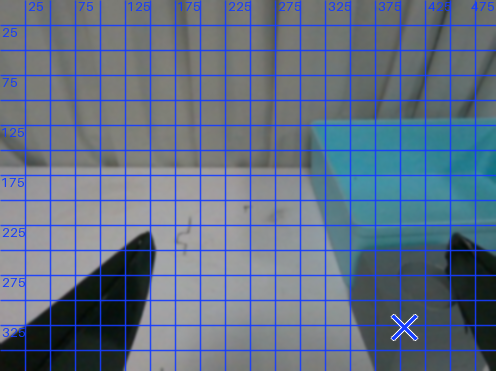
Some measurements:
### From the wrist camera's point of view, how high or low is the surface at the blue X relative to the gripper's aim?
Down 17.8 cm.

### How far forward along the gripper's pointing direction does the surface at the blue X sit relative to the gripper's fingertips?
Roughly 9.5 cm.

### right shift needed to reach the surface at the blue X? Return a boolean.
True

